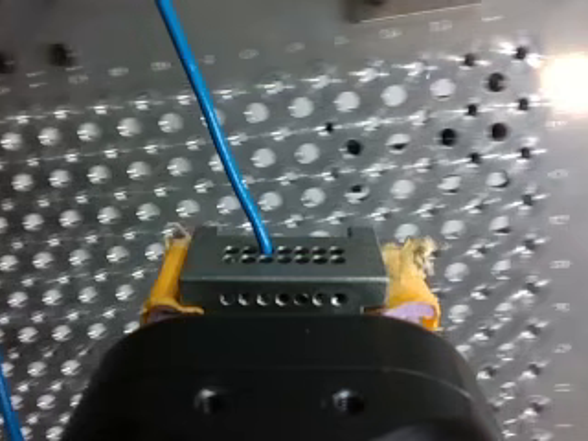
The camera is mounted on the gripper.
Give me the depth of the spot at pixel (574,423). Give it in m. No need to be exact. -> The depth is 0.28 m.
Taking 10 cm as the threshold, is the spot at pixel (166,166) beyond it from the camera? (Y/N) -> Y.
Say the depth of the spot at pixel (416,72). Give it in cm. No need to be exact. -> It's about 25 cm away.
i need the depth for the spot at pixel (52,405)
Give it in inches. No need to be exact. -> 12 in from the camera.
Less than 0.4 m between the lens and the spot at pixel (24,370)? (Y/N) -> Y.
